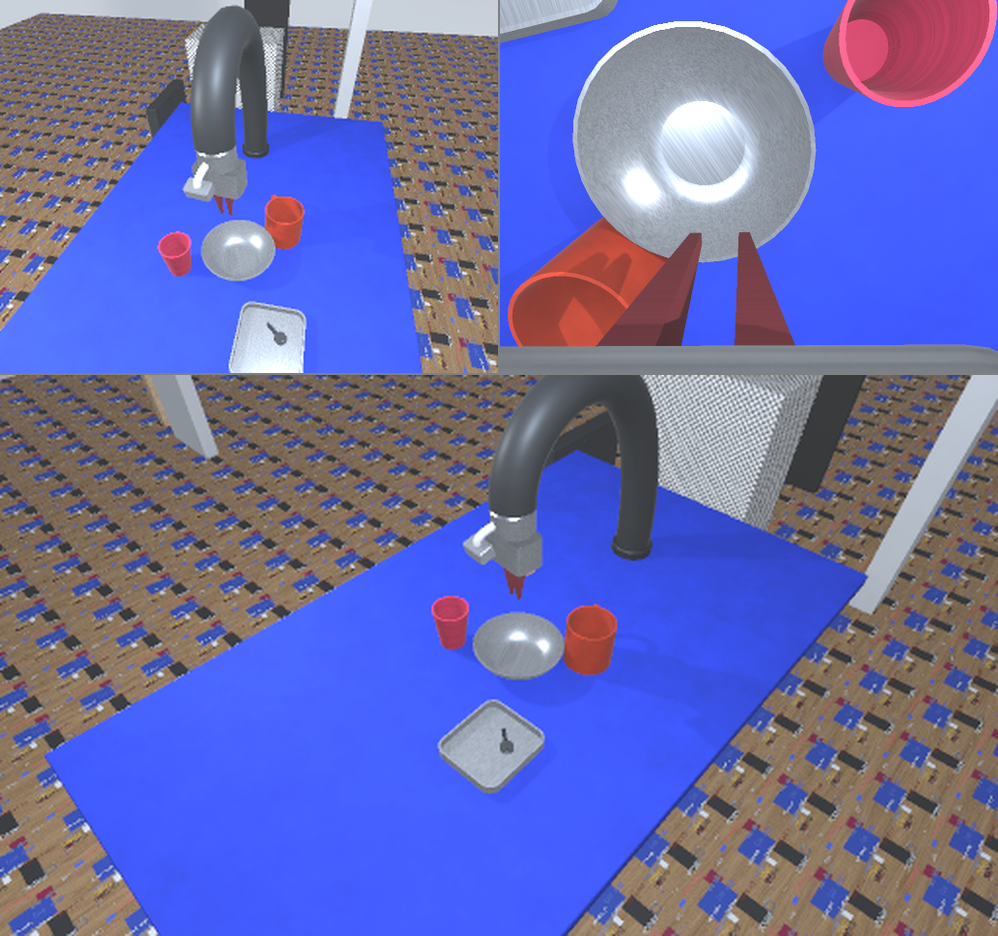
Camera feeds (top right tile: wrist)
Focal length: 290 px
(1) So how far away from us is the bowl near [694, 139] in this picture? A rough figure will do.
Solution: It's 24 cm away.
(2) So how far away from us is the mug near [579, 300] in this picture? A rough figure will do.
Solution: It's 25 cm away.
(3) So how far away from us is the cup near [913, 26] in this picture? A rough figure will do.
Solution: It's 18 cm away.
(4) So how far away from us is the spot at [899, 18] in this picture? A rough figure will do.
Solution: It's 19 cm away.
(5) So how far away from us is the spot at [598, 235] in this picture? A rough figure will do.
Solution: It's 22 cm away.
